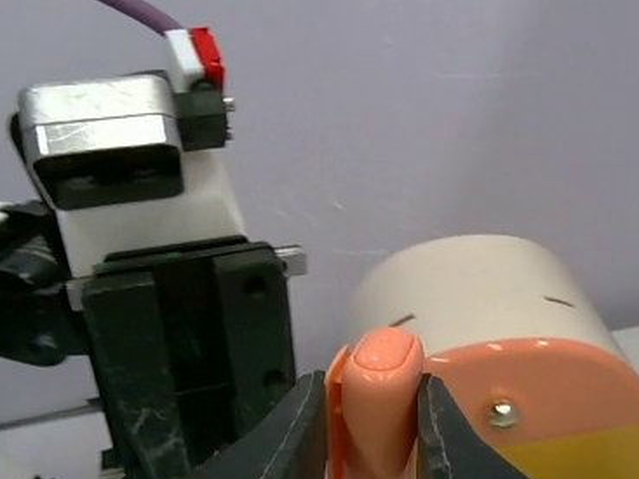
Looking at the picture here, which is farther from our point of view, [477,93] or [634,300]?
[634,300]

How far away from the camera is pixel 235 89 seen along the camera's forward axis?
0.712 meters

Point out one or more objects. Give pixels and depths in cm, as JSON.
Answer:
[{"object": "small orange cap", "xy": [371, 455], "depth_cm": 13.5}]

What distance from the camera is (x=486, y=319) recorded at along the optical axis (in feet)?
1.455

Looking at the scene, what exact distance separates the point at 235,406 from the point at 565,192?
635 millimetres

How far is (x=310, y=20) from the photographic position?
688mm

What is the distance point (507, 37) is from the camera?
2.297 feet

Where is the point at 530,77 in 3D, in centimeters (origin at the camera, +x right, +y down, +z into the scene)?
(22.2, -17.0, 71.7)

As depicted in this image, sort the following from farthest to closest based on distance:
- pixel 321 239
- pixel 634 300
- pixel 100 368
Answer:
pixel 634 300, pixel 321 239, pixel 100 368

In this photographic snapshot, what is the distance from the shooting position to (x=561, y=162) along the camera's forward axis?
757mm

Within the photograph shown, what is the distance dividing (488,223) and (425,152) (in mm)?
116

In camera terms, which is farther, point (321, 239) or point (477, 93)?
point (321, 239)

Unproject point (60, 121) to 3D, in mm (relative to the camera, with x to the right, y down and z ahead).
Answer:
(-71, -32, 203)

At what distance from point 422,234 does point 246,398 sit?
58.0cm

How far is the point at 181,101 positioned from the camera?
0.720 feet

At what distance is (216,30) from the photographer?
69.0cm

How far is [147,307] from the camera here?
221mm

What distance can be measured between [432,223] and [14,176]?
43.9 cm
